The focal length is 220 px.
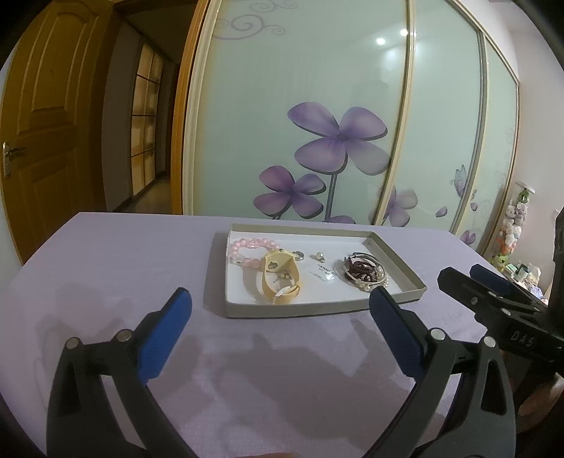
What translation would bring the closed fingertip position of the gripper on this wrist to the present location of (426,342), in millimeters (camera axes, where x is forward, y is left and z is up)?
(-70, -56, -9)

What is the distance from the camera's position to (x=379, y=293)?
100 mm

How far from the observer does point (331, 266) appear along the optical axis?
346 mm

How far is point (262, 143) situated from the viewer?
70.7 centimetres

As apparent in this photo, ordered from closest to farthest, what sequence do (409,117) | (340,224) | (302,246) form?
(302,246), (340,224), (409,117)

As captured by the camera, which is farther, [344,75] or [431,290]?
[344,75]

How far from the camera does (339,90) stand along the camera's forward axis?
0.66 m

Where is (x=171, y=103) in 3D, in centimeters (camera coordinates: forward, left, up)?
(271.1, 174.9, 202.7)

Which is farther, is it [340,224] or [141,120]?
[141,120]

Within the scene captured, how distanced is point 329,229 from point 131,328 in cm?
36.7

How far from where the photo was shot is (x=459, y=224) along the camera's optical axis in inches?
45.62

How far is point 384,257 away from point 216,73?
0.72 meters

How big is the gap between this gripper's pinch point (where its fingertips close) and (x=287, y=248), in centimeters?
24.4

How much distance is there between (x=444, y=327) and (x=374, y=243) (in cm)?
22.9

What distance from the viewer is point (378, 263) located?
0.34 m

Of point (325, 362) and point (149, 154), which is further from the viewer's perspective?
point (149, 154)

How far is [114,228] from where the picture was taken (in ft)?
1.10

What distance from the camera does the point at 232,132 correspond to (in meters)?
0.67

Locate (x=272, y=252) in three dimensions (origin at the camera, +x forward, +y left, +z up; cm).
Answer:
(29.5, 1.2, -3.1)

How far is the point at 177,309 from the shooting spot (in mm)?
92

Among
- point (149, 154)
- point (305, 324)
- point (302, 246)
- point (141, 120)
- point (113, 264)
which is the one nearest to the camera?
point (305, 324)

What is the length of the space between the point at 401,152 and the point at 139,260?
1031 millimetres

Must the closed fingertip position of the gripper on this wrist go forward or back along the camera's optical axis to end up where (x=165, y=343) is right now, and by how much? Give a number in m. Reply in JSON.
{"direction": "back", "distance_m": 0.056}

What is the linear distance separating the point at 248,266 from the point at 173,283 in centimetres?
11.2

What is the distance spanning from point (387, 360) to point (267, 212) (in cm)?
70.2

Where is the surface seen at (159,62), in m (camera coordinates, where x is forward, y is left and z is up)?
(2.052, 1.761, 2.433)

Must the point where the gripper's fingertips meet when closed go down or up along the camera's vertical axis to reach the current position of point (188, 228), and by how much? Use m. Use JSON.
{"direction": "up", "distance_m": 0.038}
